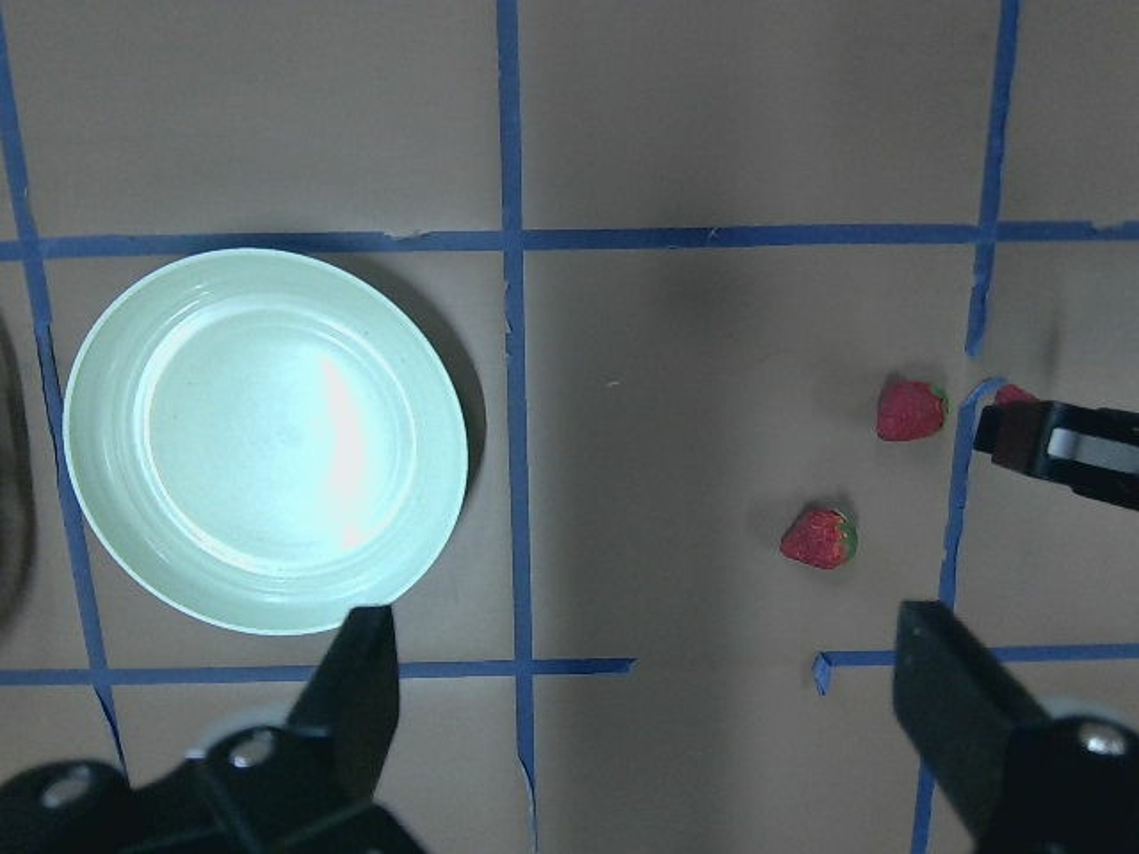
Q: Quick check: width of the strawberry near column 821, row 541?
A: Looks like 34 millimetres.
Q: How far does the camera sit from the strawberry near column 821, row 541?
A: Approximately 434 millimetres.
